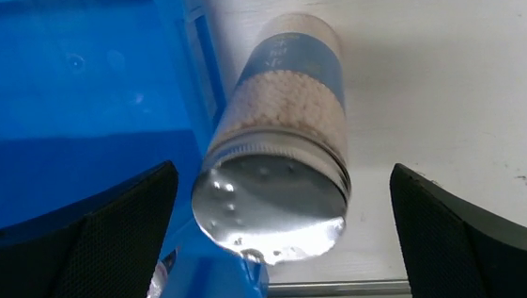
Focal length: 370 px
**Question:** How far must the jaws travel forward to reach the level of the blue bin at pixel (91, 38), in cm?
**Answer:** 13 cm

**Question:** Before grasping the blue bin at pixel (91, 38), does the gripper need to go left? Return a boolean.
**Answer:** true

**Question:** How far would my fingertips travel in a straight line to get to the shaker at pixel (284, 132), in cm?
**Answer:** 3 cm

